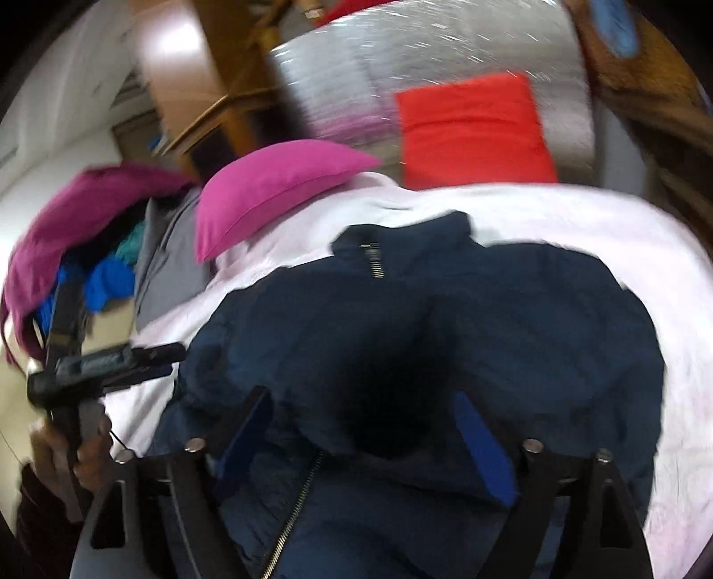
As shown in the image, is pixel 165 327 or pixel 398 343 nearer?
pixel 398 343

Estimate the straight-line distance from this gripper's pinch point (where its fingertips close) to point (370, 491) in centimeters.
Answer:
7.4

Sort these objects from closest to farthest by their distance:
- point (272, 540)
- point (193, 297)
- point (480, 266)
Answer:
point (272, 540) < point (480, 266) < point (193, 297)

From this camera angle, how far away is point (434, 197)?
0.490 meters

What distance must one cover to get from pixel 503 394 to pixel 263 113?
41.51 inches

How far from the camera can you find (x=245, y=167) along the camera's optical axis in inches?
17.96

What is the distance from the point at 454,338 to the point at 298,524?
179 millimetres

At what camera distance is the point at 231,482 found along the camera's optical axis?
0.208ft

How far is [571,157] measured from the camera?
1.740ft

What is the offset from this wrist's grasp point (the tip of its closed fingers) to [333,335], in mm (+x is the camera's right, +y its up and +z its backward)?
(-19, 23, -49)

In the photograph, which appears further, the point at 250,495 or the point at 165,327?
the point at 165,327

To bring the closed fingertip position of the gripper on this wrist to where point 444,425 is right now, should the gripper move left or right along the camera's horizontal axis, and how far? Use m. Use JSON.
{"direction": "right", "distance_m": 0.054}

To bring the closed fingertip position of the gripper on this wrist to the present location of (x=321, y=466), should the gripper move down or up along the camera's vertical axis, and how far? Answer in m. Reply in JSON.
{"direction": "down", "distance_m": 0.070}

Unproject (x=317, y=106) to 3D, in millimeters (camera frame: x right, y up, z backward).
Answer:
(-146, 718, -740)

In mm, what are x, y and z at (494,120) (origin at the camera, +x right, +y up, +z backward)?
(329, 475, -489)

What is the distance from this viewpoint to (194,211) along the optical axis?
0.618 meters

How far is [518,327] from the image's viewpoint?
190mm

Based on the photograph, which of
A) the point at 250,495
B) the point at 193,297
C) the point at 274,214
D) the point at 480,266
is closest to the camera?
the point at 250,495

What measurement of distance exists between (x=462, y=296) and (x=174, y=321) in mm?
560

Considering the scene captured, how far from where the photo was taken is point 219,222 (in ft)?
1.440

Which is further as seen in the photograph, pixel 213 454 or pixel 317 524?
pixel 317 524

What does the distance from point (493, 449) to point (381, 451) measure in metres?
0.108

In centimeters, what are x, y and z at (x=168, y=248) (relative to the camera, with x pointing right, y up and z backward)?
(-51.7, 17.7, -59.3)

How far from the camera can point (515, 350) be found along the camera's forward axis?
17.9 cm

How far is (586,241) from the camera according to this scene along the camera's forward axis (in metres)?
0.268

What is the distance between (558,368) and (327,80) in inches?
38.72

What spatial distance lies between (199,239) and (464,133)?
2.104 feet
